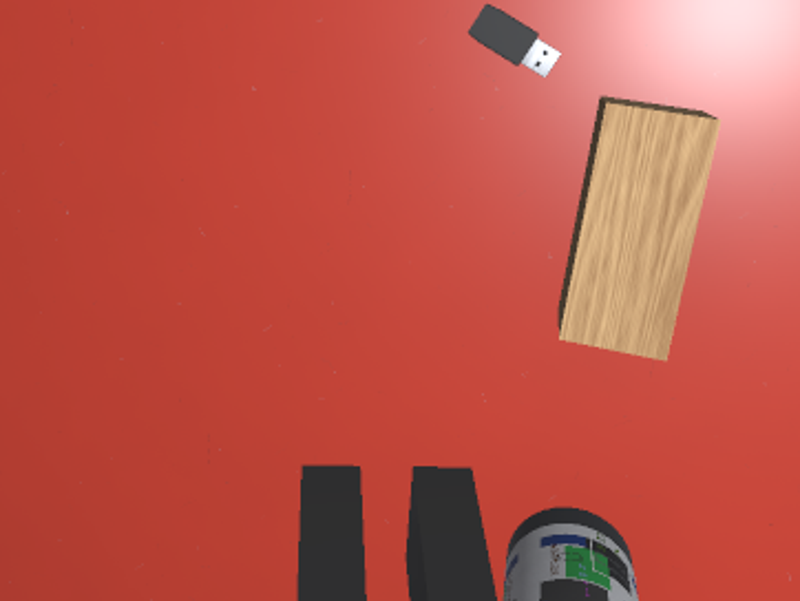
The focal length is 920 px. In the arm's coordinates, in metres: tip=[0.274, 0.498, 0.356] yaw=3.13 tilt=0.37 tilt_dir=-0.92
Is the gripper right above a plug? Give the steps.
Plug: at (513, 40)
Where the gripper would land: (490, 195)
Error right in the picture ≈ 0.007 m
Error up in the picture ≈ 0.066 m
Picture right, in the arm's axes = (cos(yaw), sin(yaw)) = (cos(3.13), sin(3.13)) = (-1.000, 0.012)
Picture up, in the arm's axes = (-sin(yaw), cos(yaw)) = (-0.012, -1.000)
Move = error right · picture right + error up · picture up = 0.007 · (-1.000, 0.012) + 0.066 · (-0.012, -1.000) = (-0.008, -0.066) m
Target = tip + move = (0.274, 0.498) + (-0.008, -0.066) = (0.266, 0.432) m
Distance to move = √((-0.008)² + (-0.066)²) = 0.066 m
Lined up (within 0.02 m)? 0.066 ≥ 0.02, so no
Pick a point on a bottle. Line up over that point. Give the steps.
Bottle: at (586, 580)
Where the gripper would land: (490, 195)
Error right in the picture ≈ 0.049 m
Error up in the picture ≈ -0.142 m
Picture right, in the arm's axes = (cos(yaw), sin(yaw)) = (cos(3.13), sin(3.13)) = (-1.000, 0.012)
Picture up, in the arm's axes = (-sin(yaw), cos(yaw)) = (-0.012, -1.000)
Move = error right · picture right + error up · picture up = 0.049 · (-1.000, 0.012) + (-0.142) · (-0.012, -1.000) = (-0.047, 0.143) m
Target = tip + move = (0.274, 0.498) + (-0.047, 0.143) = (0.227, 0.641) m
Distance to move = √((-0.047)² + 0.143²) = 0.151 m
Lined up to begin with (within 0.02 m)? 0.151 ≥ 0.02, so no
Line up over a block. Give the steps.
Block: at (635, 226)
Where the gripper would land: (490, 195)
Error right in the picture ≈ 0.057 m
Error up in the picture ≈ -0.002 m
Picture right, in the arm's axes = (cos(yaw), sin(yaw)) = (cos(3.13), sin(3.13)) = (-1.000, 0.012)
Picture up, in the arm's axes = (-sin(yaw), cos(yaw)) = (-0.012, -1.000)
Move = error right · picture right + error up · picture up = 0.057 · (-1.000, 0.012) + (-0.002) · (-0.012, -1.000) = (-0.057, 0.003) m
Target = tip + move = (0.274, 0.498) + (-0.057, 0.003) = (0.217, 0.501) m
Distance to move = √((-0.057)² + 0.003²) = 0.057 m
Lined up to begin with (within 0.02 m)? 0.057 ≥ 0.02, so no
